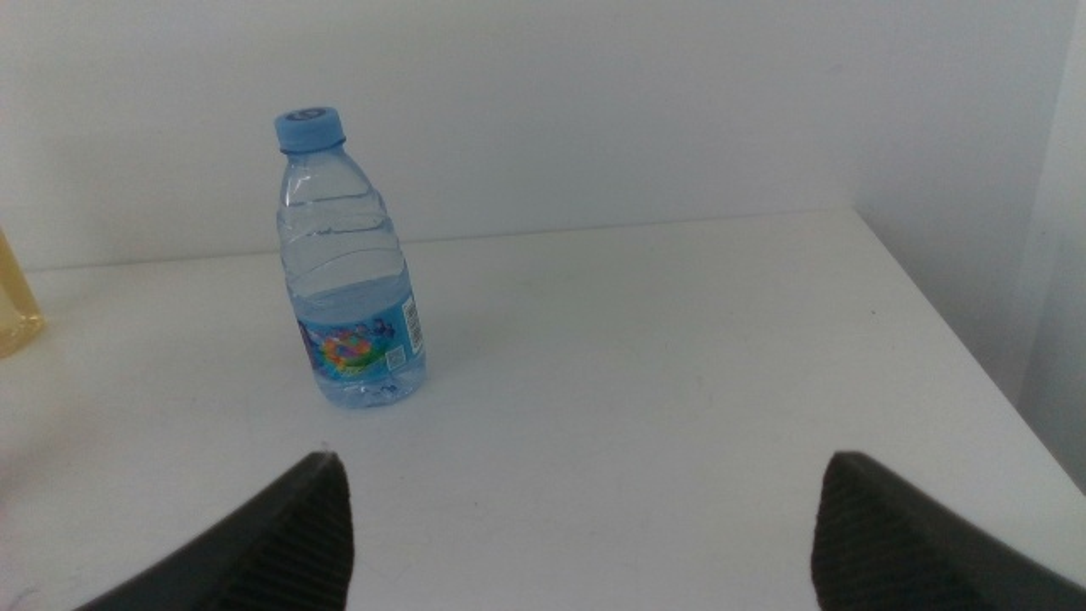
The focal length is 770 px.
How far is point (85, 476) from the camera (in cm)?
41.5
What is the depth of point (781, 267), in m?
0.562
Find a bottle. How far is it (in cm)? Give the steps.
Position in the image: (345, 263)
Opposite edges: (305, 110), (379, 404)
Apparent span = sqrt((379 - 305)**2 + (404 - 110)**2) = 303 px
Actual span ~ 16.8 cm
Depth = focal length * actual span / apparent span = 770 * 16.8 / 303 = 42.7 cm
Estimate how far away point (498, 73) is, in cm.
59.3
